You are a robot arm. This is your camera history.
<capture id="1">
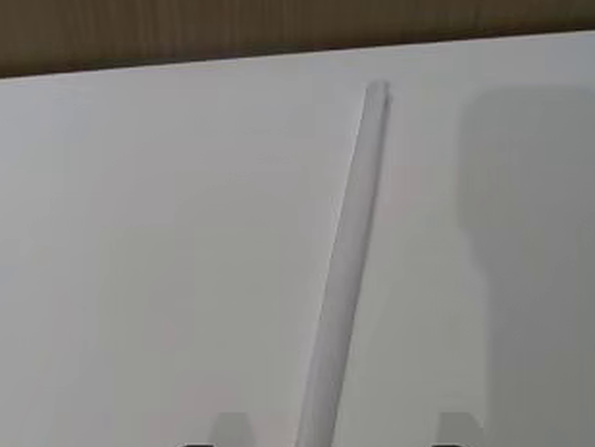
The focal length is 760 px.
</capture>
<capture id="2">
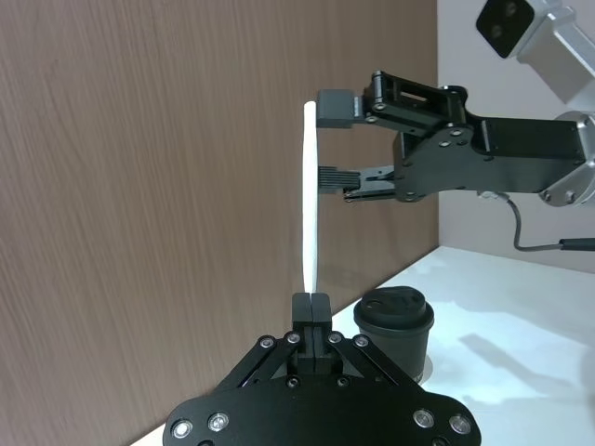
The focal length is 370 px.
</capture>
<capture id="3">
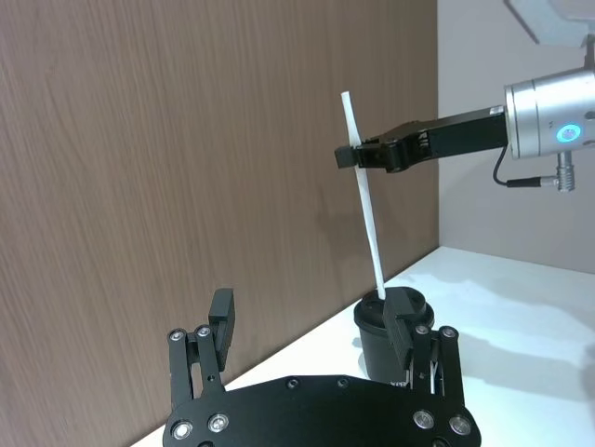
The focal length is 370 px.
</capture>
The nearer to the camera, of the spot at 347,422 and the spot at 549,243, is the spot at 347,422.
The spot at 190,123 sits 39.1 cm from the camera.
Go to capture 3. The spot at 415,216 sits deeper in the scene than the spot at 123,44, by 42.1 cm.
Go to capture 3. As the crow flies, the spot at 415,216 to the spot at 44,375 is 65.7 cm.
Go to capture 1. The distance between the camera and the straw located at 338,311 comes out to 21.0 cm.
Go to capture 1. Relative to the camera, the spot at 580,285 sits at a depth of 21.9 cm.
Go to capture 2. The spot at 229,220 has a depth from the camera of 44.4 cm.
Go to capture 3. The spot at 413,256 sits 77.2 cm from the camera.
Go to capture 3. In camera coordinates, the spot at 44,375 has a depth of 32.9 cm.
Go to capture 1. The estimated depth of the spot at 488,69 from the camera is 29.1 cm.
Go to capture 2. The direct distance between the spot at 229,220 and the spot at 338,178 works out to 22.7 cm.
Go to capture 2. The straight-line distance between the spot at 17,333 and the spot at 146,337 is 11.6 cm.
